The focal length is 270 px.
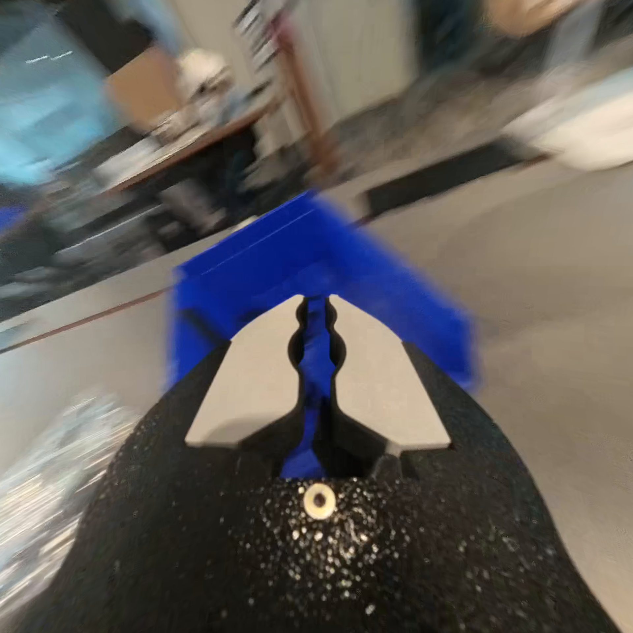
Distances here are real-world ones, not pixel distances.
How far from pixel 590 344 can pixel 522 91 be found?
278.9cm

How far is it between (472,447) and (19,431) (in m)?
0.67

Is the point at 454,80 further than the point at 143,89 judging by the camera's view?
Yes

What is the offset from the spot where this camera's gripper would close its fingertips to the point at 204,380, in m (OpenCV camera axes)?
(-0.034, 0.028, -0.065)

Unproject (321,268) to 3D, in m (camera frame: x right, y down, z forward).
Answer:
(0.008, -0.072, 0.401)

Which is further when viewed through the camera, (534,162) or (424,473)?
(534,162)

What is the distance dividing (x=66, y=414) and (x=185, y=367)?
0.34 m

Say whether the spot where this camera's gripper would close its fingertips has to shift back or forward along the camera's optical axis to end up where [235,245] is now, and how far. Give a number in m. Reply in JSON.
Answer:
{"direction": "forward", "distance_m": 0.218}

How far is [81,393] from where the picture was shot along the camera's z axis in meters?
0.44

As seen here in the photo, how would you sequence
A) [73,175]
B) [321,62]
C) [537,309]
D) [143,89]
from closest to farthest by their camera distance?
[537,309] → [143,89] → [321,62] → [73,175]

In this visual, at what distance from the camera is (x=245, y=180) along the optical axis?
2.01m

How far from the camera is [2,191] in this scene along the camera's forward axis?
238.6cm

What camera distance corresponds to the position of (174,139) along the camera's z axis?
1630mm

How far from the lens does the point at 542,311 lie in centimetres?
24.3

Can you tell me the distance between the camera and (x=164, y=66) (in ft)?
4.19

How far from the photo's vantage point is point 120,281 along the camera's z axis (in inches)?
27.36

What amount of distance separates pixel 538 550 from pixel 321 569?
3.9 centimetres

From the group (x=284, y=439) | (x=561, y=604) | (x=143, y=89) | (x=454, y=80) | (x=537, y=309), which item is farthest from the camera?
(x=454, y=80)

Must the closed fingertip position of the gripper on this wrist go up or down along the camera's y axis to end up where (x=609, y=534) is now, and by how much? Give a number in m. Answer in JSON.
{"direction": "down", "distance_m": 0.134}

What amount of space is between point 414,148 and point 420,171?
1.99 meters

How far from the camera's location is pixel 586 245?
266mm

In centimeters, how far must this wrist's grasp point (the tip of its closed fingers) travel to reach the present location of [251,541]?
11.1

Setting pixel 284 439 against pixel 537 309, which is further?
pixel 537 309

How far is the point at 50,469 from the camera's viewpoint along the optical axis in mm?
328

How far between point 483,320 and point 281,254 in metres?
0.27

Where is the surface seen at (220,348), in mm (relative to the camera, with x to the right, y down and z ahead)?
(-33, 11, 92)

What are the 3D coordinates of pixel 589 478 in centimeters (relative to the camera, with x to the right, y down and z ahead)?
(17.3, 10.3, 16.8)
